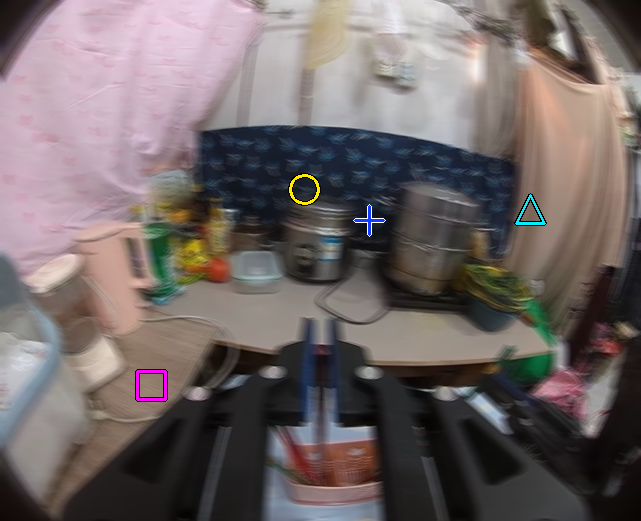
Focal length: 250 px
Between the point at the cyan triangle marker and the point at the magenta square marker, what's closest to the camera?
The point at the magenta square marker.
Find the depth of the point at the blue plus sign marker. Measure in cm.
104.2 centimetres.
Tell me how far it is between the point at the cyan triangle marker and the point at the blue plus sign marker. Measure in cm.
75.5 centimetres.
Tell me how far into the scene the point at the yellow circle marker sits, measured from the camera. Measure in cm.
97.8 centimetres.
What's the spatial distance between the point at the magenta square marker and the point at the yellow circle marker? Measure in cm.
86.5 centimetres.
